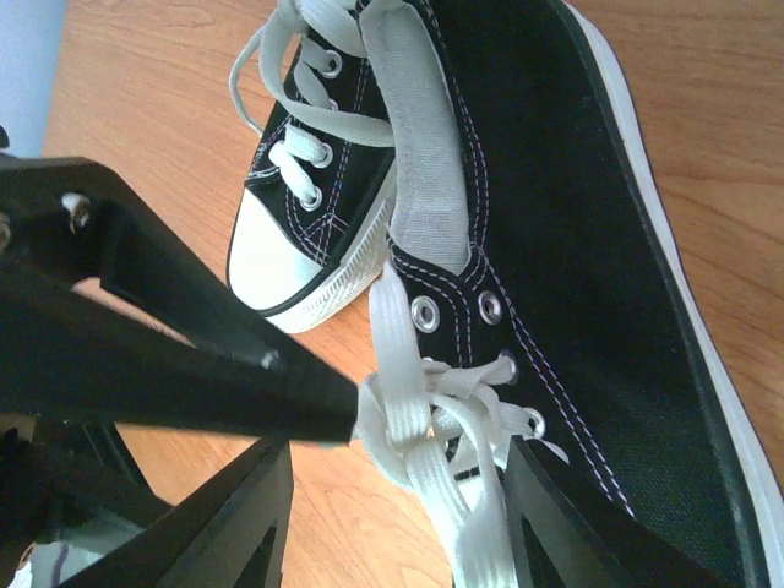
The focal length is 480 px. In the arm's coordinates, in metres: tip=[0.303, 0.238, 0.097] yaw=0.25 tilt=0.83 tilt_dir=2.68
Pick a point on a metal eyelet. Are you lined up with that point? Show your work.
Metal eyelet: at (425, 315)
Going straight down, the gripper lands at: (445, 446)
Error right in the image: about -0.013 m
Error up in the image: about 0.030 m
Image right, in the arm's axes = (cos(yaw), sin(yaw)) = (cos(0.25), sin(0.25)) = (0.969, 0.247)
Image up, in the arm's axes = (-sin(yaw), cos(yaw)) = (-0.247, 0.969)
Move = error right * image right + error up * image up = -0.013 * (0.969, 0.247) + 0.030 * (-0.247, 0.969) = (-0.020, 0.026) m
Target = tip + move = (0.303, 0.238) + (-0.020, 0.026) = (0.283, 0.264) m
Length of the move = sqrt((-0.020)^2 + 0.026^2) = 0.033 m
Lined up (within 0.02 m)? 0.033 >= 0.02, so no
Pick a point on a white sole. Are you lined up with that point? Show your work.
White sole: at (763, 489)
Going straight down, the gripper lands at: (445, 446)
Error right in the image: about 0.054 m
Error up in the image: about -0.011 m
Image right, in the arm's axes = (cos(yaw), sin(yaw)) = (cos(0.25), sin(0.25)) = (0.969, 0.247)
Image up, in the arm's axes = (-sin(yaw), cos(yaw)) = (-0.247, 0.969)
Move = error right * image right + error up * image up = 0.054 * (0.969, 0.247) + (-0.011) * (-0.247, 0.969) = (0.055, 0.003) m
Target = tip + move = (0.303, 0.238) + (0.055, 0.003) = (0.358, 0.241) m
Length of the move = sqrt(0.055^2 + 0.003^2) = 0.055 m
Lined up (within 0.02 m)? 0.055 >= 0.02, so no
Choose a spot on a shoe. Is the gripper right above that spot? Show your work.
Shoe: at (309, 248)
Going straight down, the gripper lands at: (445, 446)
Error right in the image: about -0.086 m
Error up in the image: about 0.057 m
Image right, in the arm's axes = (cos(yaw), sin(yaw)) = (cos(0.25), sin(0.25)) = (0.969, 0.247)
Image up, in the arm's axes = (-sin(yaw), cos(yaw)) = (-0.247, 0.969)
Move = error right * image right + error up * image up = -0.086 * (0.969, 0.247) + 0.057 * (-0.247, 0.969) = (-0.097, 0.034) m
Target = tip + move = (0.303, 0.238) + (-0.097, 0.034) = (0.206, 0.272) m
Length of the move = sqrt((-0.097)^2 + 0.034^2) = 0.103 m
Lined up (within 0.02 m)? 0.103 >= 0.02, so no
